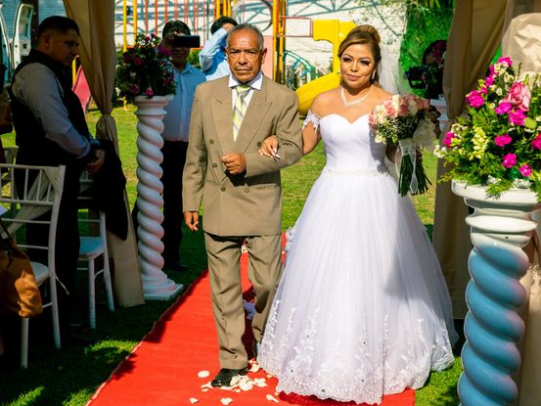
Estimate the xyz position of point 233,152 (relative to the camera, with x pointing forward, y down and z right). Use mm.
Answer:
(4790, -305, -223)

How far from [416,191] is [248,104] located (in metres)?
1.14

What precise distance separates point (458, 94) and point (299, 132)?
141 centimetres

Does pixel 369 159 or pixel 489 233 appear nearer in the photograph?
pixel 489 233

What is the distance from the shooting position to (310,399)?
463 cm

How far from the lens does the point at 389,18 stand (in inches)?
873

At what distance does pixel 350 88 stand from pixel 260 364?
182 cm

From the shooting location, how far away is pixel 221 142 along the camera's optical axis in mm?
4803

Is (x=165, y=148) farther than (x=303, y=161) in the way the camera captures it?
No

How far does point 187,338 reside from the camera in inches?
224

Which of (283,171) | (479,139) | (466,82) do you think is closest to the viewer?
(479,139)

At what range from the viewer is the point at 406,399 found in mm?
4651

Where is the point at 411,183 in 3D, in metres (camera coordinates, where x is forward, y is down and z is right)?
(4.77, -0.12, 0.84)

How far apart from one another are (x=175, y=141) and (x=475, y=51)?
2904mm

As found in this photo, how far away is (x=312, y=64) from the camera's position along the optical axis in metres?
23.4

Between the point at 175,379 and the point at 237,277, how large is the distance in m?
0.75

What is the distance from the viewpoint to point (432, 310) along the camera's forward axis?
16.5 ft

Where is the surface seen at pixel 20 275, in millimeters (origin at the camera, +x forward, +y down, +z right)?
(4288, 387, -1339)

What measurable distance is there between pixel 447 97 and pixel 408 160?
1.18 m

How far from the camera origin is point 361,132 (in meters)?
4.91

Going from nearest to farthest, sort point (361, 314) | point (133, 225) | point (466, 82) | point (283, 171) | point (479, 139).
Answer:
1. point (479, 139)
2. point (361, 314)
3. point (466, 82)
4. point (133, 225)
5. point (283, 171)

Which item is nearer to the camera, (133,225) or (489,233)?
(489,233)

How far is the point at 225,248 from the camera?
15.9ft
